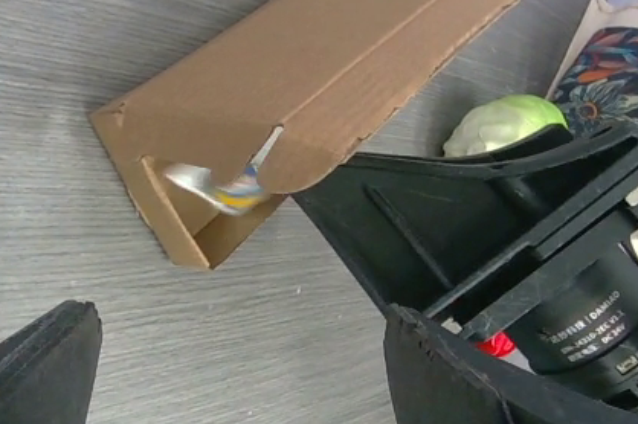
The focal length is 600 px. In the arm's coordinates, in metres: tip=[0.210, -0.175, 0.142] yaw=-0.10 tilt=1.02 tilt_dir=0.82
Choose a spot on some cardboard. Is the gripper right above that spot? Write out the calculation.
Cardboard: at (324, 61)
Spot straight below the gripper: (15, 260)
Offset right in the image ≈ 0.071 m
Offset up in the image ≈ 0.074 m
Image right, in the arm's axes = (cos(yaw), sin(yaw)) = (cos(-0.10), sin(-0.10)) = (0.995, -0.100)
Image up, in the arm's axes = (-sin(yaw), cos(yaw)) = (0.100, 0.995)
Move = offset right × image right + offset up × image up = 0.071 × (0.995, -0.100) + 0.074 × (0.100, 0.995) = (0.078, 0.067) m
New position = tip + move = (0.210, -0.175) + (0.078, 0.067) = (0.288, -0.108) m
Distance to move = √(0.078² + 0.067²) = 0.103 m
Lined up (within 0.02 m)? 0.103 ≥ 0.02, so no
